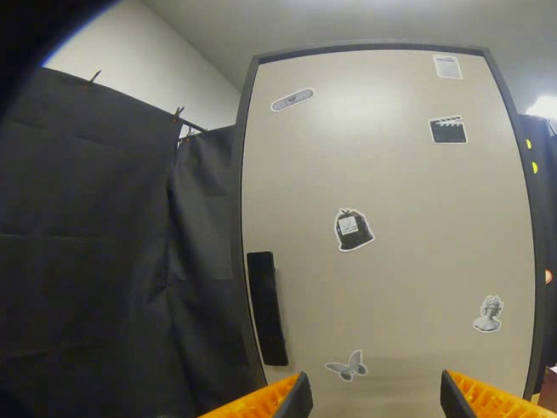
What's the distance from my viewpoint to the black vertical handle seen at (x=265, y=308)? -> From the viewpoint of this photo, the black vertical handle seen at (x=265, y=308) is 29 centimeters away.
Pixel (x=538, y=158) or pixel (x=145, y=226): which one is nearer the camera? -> Of pixel (x=145, y=226) and pixel (x=538, y=158), the one nearer the lens is pixel (x=538, y=158).
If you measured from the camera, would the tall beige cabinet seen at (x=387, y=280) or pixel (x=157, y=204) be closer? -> Measured from the camera, the closer of the tall beige cabinet seen at (x=387, y=280) and pixel (x=157, y=204) is the tall beige cabinet seen at (x=387, y=280).
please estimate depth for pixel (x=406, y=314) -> The camera sees pixel (x=406, y=314) at a depth of 24 centimeters.
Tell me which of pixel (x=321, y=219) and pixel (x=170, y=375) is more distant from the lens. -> In terms of distance to the camera, between pixel (x=321, y=219) and pixel (x=170, y=375) the larger belongs to pixel (x=170, y=375).
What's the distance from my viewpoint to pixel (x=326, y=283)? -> Relative to the camera, pixel (x=326, y=283) sits at a depth of 28 centimeters.
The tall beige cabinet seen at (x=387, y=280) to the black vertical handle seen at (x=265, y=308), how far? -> The distance from the tall beige cabinet seen at (x=387, y=280) to the black vertical handle seen at (x=265, y=308) is 14 centimeters.
